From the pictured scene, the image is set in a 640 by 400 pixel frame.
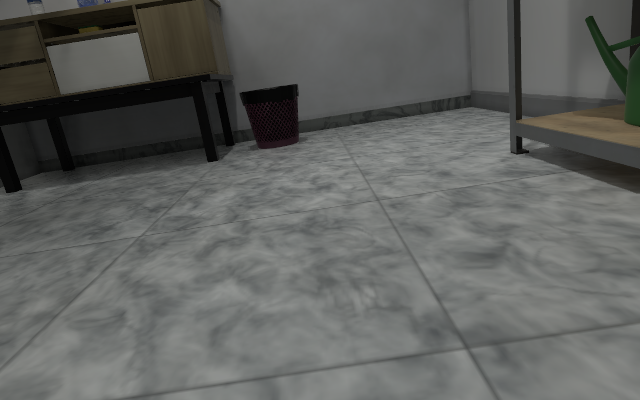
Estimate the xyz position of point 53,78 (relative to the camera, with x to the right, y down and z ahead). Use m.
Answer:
(-1.336, -0.609, 2.121)

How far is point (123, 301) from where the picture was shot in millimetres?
719

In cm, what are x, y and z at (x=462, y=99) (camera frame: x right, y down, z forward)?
(87.5, -61.7, 259.8)

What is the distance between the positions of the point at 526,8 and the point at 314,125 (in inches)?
49.80

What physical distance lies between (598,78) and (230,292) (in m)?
1.467

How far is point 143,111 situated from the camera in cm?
256.3

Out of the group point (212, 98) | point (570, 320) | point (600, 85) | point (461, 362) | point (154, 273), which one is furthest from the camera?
point (212, 98)

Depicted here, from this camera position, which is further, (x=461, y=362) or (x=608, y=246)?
(x=608, y=246)

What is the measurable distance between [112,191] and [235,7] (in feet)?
4.390

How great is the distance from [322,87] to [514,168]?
1.615 m

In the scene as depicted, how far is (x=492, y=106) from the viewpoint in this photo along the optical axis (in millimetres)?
2312

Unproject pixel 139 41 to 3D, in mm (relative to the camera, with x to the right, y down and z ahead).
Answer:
(-891, -782, 2088)

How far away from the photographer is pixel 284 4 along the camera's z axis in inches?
95.51

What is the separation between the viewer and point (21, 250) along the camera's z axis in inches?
43.17

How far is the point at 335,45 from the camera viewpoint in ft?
8.189

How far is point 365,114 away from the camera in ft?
8.540

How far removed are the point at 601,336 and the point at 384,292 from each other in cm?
26.5

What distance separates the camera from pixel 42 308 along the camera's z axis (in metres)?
0.740

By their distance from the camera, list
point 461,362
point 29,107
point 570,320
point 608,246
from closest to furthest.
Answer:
point 461,362 → point 570,320 → point 608,246 → point 29,107

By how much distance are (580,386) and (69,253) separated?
1047 millimetres

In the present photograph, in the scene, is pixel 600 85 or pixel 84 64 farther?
pixel 84 64

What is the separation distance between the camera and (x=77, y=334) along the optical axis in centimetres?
63.5

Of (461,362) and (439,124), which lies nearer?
(461,362)
